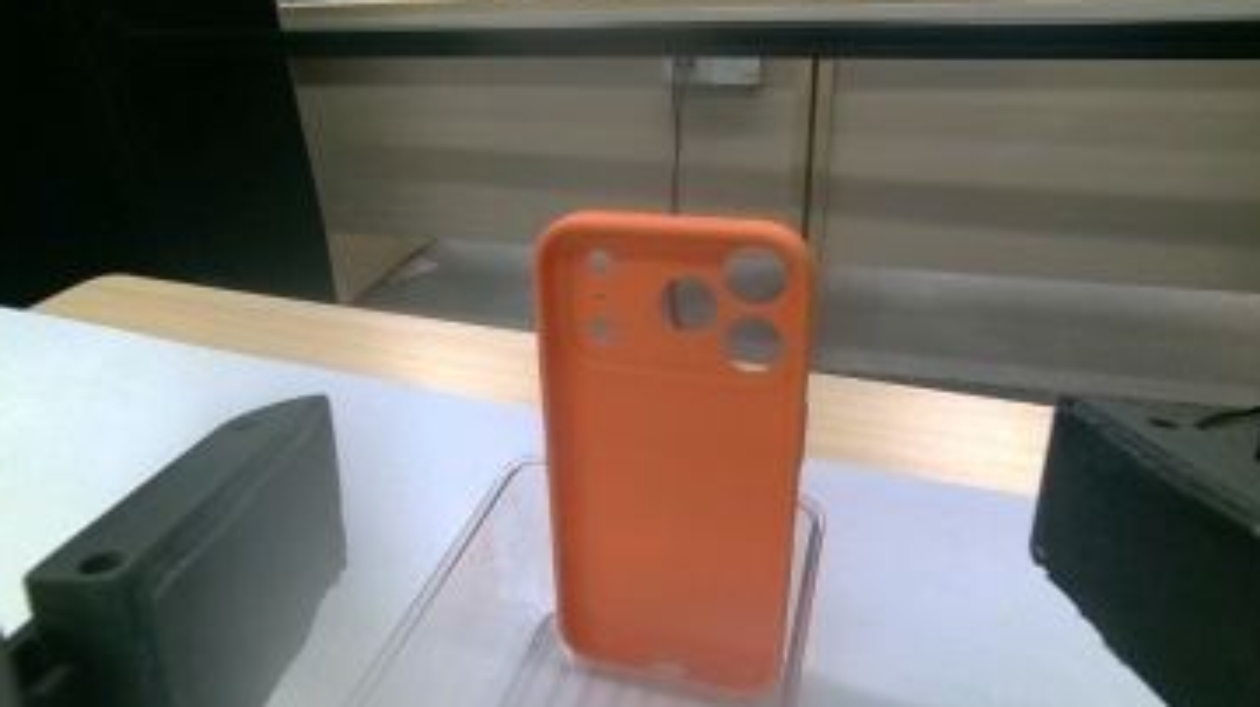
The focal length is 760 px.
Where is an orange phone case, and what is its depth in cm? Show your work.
Position in the image: (673, 344)
Opposite edges: (548, 445), (799, 458)
Size in pixels = √((799 − 548)² + (458 − 445)²) = 251 px
Actual size ≈ 7.5 cm
Depth = focal length × actual size ÷ size in pixels = 760 × 7.5 ÷ 251 = 22.7 cm
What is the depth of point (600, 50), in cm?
100.9
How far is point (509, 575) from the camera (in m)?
0.301
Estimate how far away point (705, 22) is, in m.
0.967
